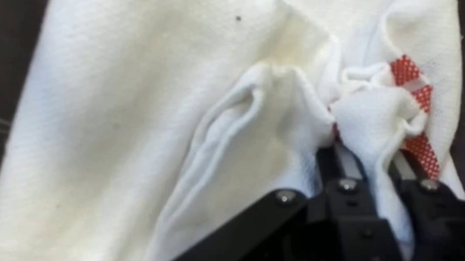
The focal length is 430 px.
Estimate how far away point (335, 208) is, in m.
0.118
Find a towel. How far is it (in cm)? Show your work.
Position in the image: (251, 27)
Edge pixels: (14, 118), (458, 118)
Apparent size = 458 - 14 = 444 px
Actual size ~ 17.1 cm
Depth = focal length * actual size / apparent size = 430 * 17.1 / 444 = 16.6 cm
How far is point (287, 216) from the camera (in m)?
0.113
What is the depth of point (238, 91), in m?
0.161
